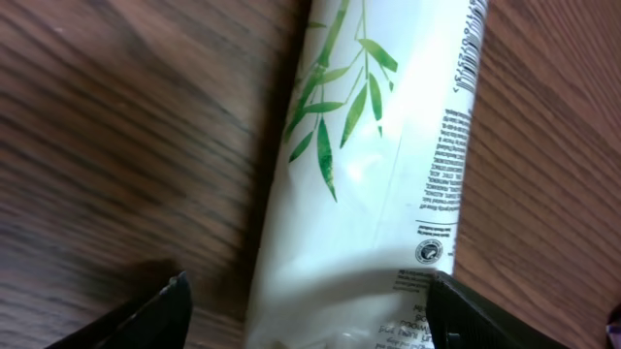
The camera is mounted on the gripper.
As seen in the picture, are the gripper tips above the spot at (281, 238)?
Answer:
no
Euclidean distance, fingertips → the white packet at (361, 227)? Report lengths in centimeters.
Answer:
2.7
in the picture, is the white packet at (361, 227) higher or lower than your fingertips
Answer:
higher
